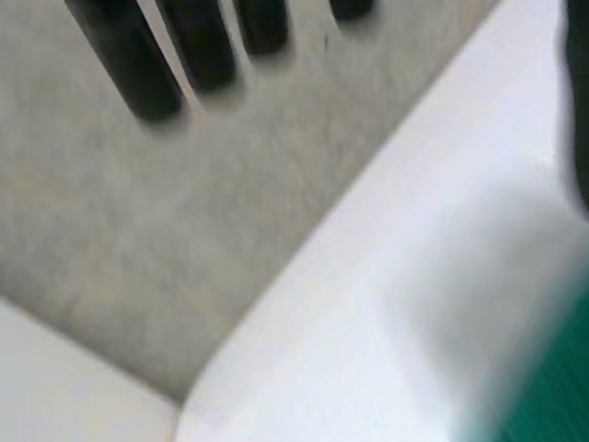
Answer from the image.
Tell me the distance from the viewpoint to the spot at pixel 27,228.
0.529 metres.

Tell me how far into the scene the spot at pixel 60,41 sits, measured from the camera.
About 0.488 metres from the camera.

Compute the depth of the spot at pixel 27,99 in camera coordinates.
The camera is 0.499 metres from the spot at pixel 27,99.

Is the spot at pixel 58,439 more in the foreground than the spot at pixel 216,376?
yes

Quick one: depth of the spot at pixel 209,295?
It's 0.557 metres away.

